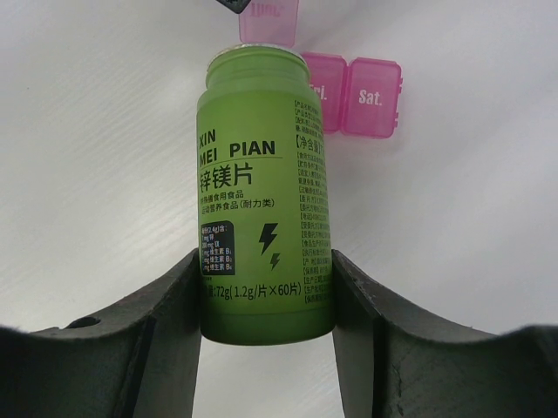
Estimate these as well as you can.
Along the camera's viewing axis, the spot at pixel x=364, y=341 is 8.7 centimetres out.
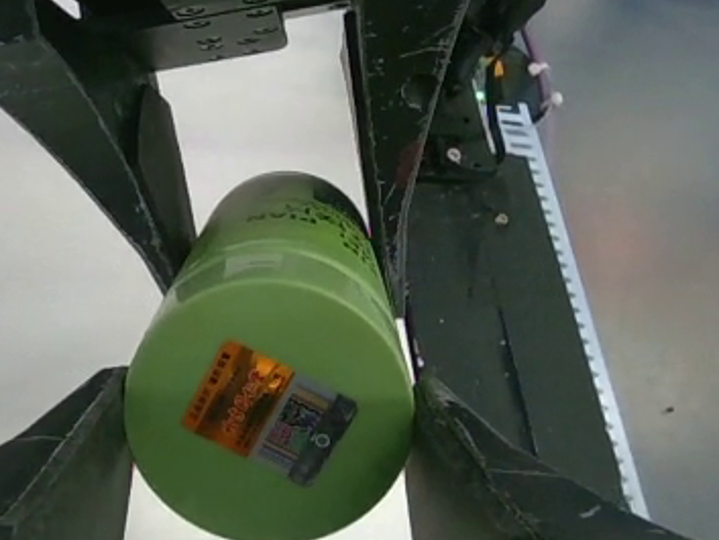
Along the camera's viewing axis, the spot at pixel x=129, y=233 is 19.1 centimetres out.
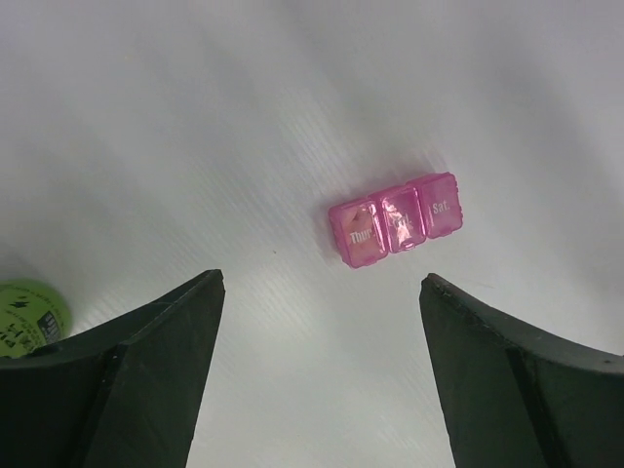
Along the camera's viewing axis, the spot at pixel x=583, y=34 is 28.4 centimetres out.
